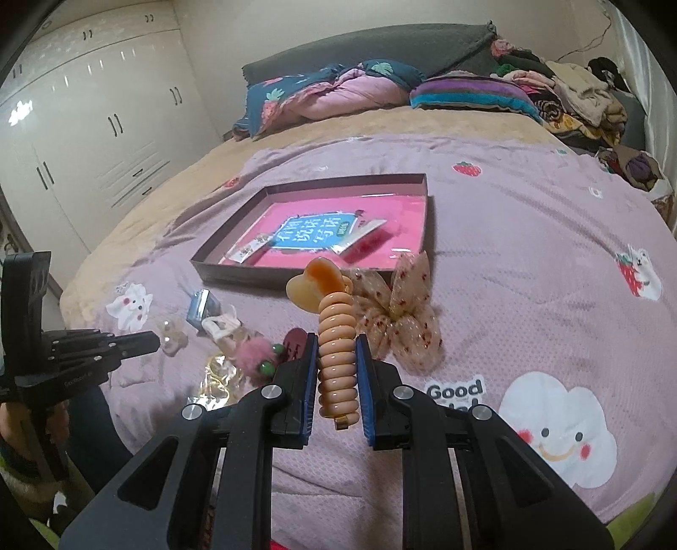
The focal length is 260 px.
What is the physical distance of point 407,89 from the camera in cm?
102.7

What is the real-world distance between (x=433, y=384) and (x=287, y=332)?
13.9cm

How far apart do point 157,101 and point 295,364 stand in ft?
9.506

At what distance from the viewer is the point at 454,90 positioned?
841 millimetres

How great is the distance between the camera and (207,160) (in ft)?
4.094

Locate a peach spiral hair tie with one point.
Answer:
(334, 339)

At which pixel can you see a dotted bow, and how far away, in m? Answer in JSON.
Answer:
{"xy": [398, 313], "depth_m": 0.204}

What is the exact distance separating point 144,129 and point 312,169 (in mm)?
2311

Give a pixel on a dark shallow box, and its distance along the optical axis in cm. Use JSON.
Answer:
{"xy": [237, 275], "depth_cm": 30.1}

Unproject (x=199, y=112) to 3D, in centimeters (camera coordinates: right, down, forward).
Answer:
(-151.3, -183.2, 214.3)

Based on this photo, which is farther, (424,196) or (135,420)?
(424,196)

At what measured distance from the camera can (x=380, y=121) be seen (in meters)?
0.861

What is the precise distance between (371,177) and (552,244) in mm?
292

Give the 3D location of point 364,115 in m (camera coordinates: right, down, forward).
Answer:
(0.134, -0.765, 1.048)

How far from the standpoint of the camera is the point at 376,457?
14.8cm

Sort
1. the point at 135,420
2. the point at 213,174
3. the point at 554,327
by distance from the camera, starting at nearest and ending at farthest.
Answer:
the point at 554,327, the point at 135,420, the point at 213,174

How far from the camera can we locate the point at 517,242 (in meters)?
0.253

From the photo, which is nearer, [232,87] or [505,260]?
[505,260]

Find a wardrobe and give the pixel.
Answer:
[85,127]

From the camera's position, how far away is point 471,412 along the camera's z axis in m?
0.063

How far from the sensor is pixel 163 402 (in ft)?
0.701
